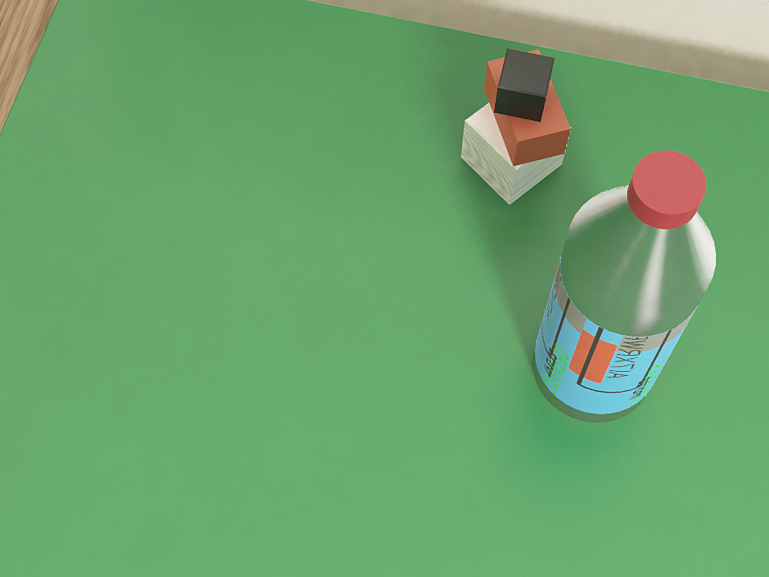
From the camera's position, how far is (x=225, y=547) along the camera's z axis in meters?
0.652

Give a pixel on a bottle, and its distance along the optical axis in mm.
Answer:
[625, 290], 543 mm

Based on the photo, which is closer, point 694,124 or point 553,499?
point 553,499

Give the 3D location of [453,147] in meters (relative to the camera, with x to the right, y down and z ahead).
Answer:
(0.042, -0.085, 0.754)

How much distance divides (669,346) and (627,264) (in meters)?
0.080

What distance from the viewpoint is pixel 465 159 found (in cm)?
74.7

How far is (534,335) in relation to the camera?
0.702 m

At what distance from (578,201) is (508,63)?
11.2 cm

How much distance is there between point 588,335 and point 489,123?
17.5 centimetres

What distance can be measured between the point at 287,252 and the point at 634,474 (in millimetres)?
233

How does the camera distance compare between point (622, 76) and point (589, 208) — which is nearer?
point (589, 208)

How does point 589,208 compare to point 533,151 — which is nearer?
point 589,208

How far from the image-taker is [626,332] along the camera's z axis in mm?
566

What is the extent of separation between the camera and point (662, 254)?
1.733 feet

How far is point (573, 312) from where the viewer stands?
0.581 meters

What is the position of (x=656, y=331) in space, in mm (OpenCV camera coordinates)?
(124, 19, 565)

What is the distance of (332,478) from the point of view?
2.191 ft

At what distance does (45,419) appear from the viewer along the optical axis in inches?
26.84
